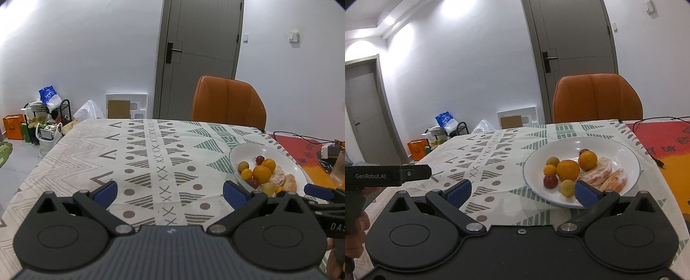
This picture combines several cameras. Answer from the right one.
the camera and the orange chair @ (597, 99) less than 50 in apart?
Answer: Yes.
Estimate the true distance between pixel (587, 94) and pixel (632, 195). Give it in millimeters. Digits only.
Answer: 638
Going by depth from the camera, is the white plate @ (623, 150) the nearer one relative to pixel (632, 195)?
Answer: No.
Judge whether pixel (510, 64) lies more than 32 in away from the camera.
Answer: Yes.
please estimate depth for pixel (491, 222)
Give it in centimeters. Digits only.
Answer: 22.4
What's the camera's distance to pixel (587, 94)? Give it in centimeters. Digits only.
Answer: 73.2
